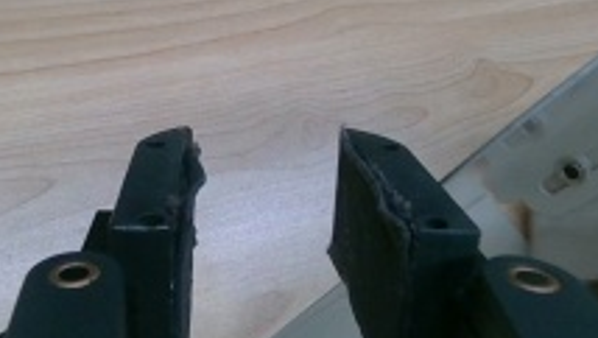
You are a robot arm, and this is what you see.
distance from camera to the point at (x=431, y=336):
79 mm.
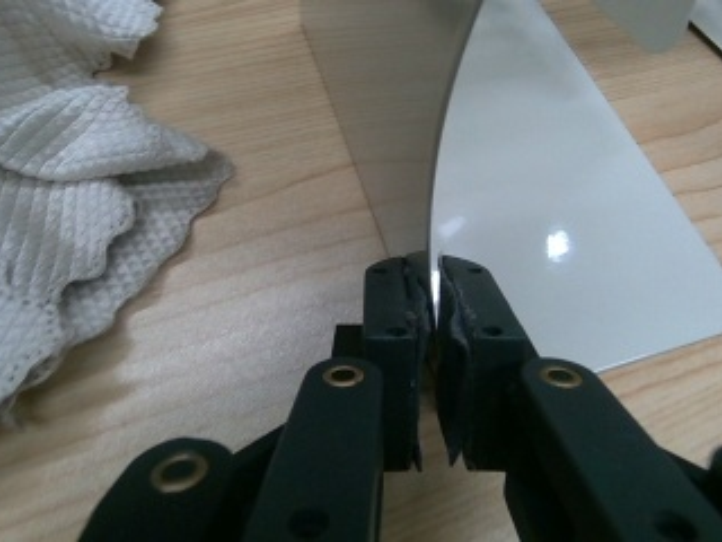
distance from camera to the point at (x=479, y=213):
119 mm.
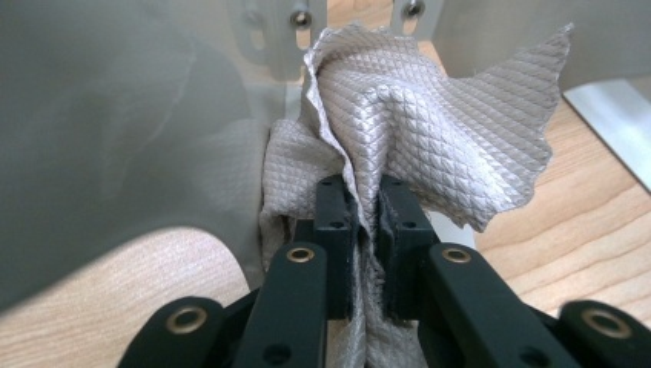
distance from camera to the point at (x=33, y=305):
131 mm.
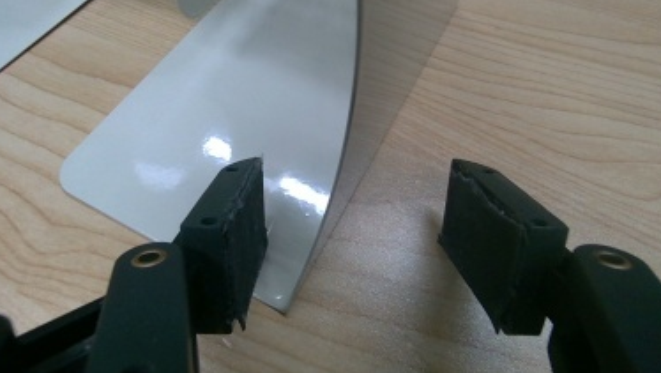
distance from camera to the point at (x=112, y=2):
159 mm.
